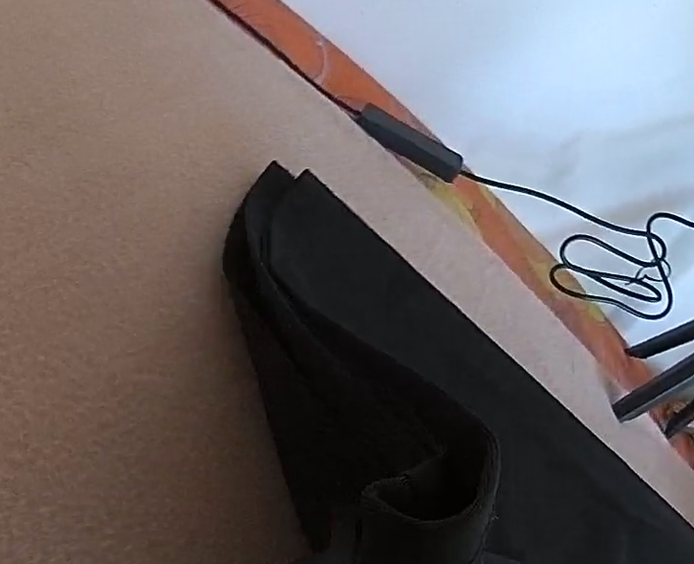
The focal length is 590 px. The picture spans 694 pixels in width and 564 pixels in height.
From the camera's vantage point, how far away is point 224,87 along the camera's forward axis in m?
0.28

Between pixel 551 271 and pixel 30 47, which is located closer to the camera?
pixel 30 47

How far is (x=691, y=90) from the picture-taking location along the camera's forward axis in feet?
1.18

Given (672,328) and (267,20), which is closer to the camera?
(267,20)

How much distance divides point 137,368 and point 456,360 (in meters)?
0.14

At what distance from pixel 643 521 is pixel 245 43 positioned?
1.171ft

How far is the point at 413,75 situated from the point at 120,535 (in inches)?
15.09

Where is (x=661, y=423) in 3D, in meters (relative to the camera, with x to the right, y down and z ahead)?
(0.261, 0.112, 0.426)

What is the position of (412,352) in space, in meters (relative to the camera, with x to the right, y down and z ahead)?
(0.026, 0.028, 0.236)

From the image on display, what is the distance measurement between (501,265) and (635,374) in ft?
0.61

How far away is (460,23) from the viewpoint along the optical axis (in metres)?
0.39

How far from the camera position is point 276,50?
0.35 meters

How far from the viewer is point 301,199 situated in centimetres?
24.7

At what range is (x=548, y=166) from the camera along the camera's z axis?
1.400 feet

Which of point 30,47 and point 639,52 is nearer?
point 30,47

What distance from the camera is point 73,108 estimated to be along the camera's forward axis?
0.670 ft

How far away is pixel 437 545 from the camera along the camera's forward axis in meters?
0.09

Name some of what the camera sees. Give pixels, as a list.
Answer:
- black cable (610,270)
- pants (419,394)
